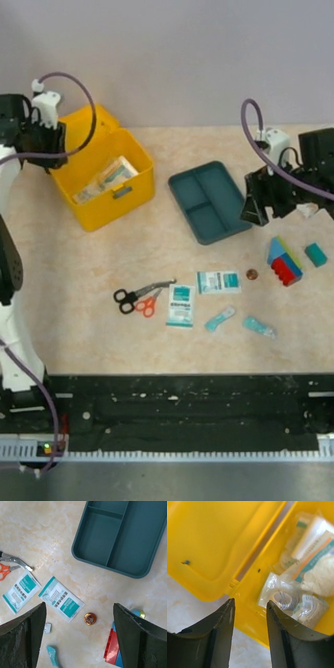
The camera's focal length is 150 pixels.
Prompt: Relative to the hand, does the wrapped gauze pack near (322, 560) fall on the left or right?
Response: Right.

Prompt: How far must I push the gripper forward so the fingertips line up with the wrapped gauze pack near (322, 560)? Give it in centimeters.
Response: 9.2 cm.

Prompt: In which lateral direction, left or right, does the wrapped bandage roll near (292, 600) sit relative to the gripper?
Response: Right.

